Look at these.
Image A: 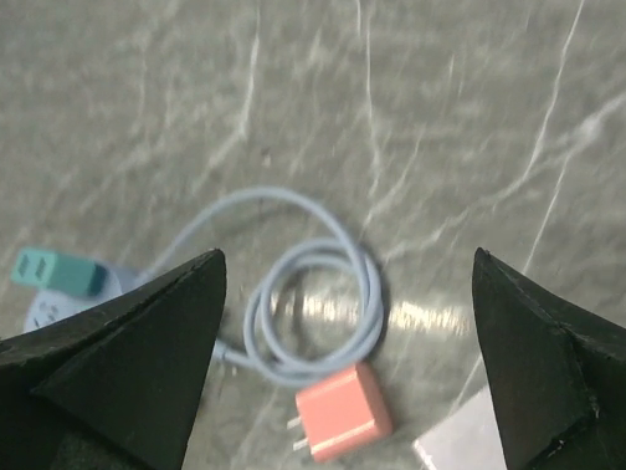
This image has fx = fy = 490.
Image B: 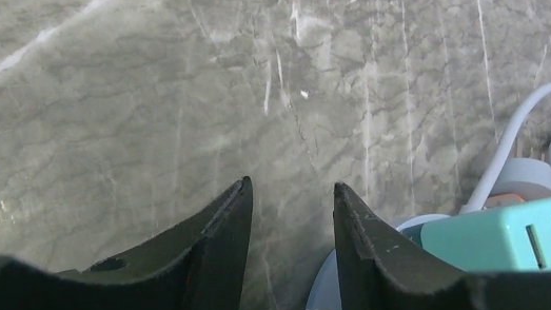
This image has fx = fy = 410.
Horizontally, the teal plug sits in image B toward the right.
